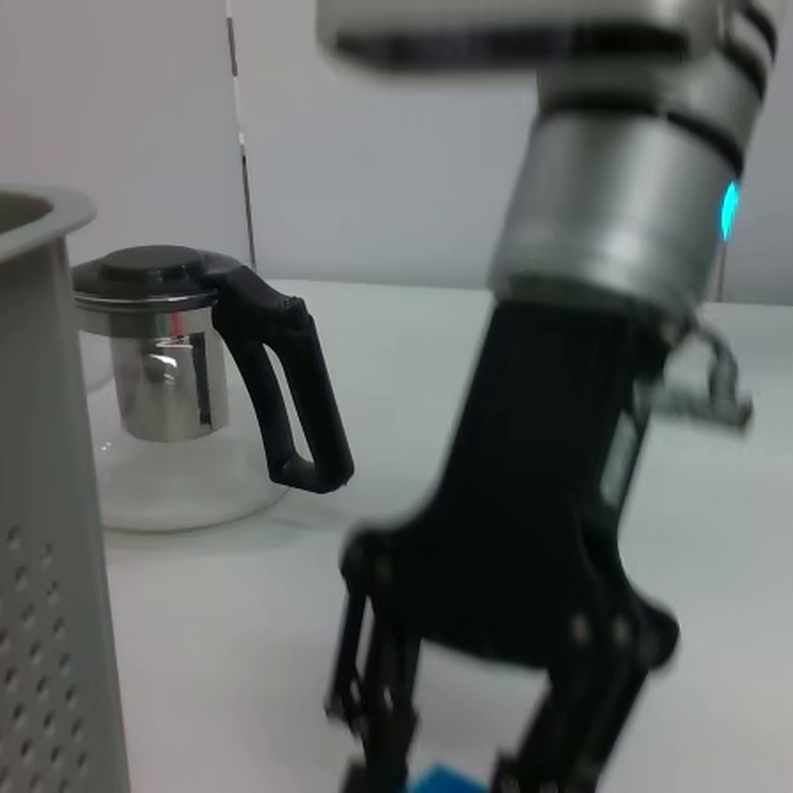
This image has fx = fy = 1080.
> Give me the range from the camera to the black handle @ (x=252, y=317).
around 46.8 cm
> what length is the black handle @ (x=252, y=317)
around 10.8 cm
